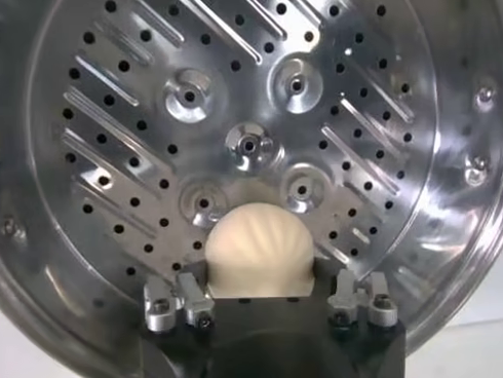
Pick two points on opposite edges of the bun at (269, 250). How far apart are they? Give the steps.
Actual span ≈ 7.6 cm
Edge pixels: (204, 250), (314, 250)
Apparent span = 314 - 204 = 110 px
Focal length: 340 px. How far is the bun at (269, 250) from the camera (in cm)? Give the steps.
Depth = focal length × actual span / apparent span = 340 × 7.6 / 110 = 23.5 cm
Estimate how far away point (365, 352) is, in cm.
13.6
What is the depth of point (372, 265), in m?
0.267
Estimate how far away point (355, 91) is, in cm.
23.7
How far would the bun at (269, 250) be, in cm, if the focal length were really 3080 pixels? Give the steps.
Depth = focal length × actual span / apparent span = 3080 × 7.6 / 110 = 212.8 cm
